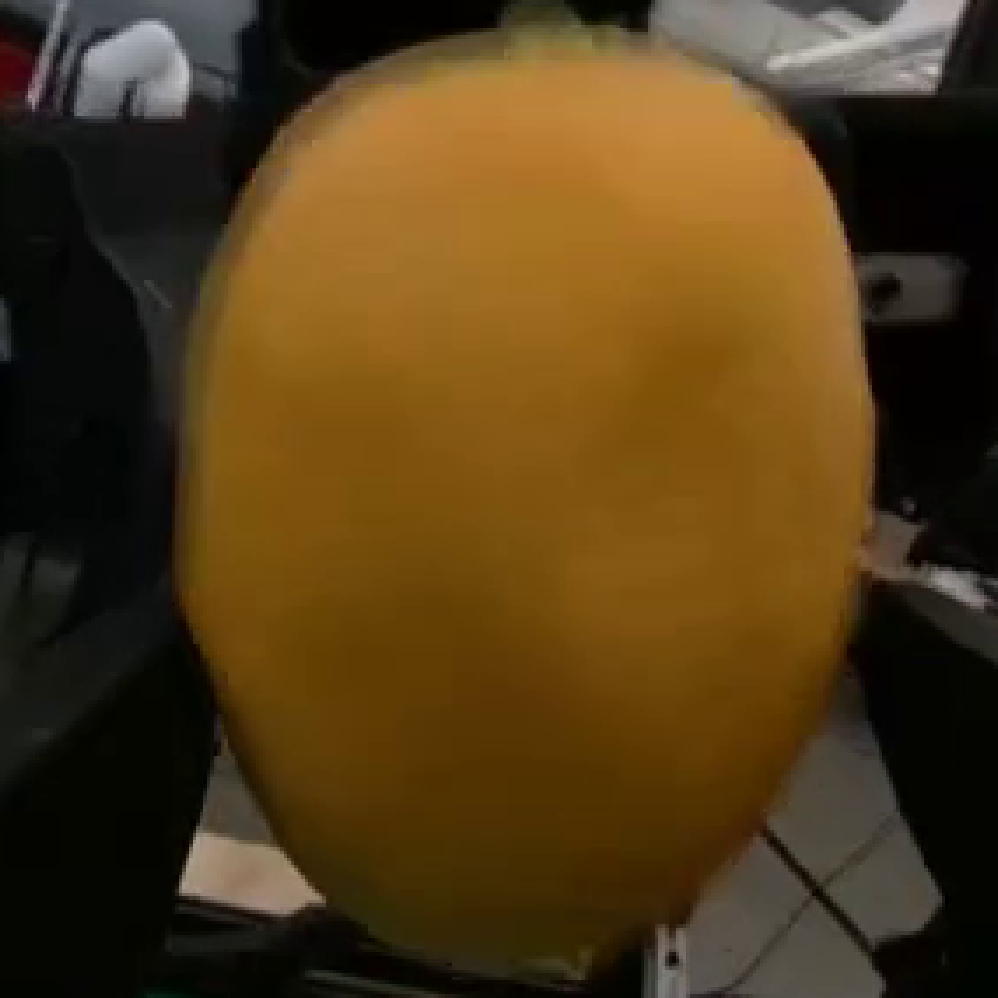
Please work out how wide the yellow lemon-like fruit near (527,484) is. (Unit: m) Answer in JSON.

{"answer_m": 0.055}

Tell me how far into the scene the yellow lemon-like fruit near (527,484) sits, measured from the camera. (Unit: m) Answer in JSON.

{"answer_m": 0.085}

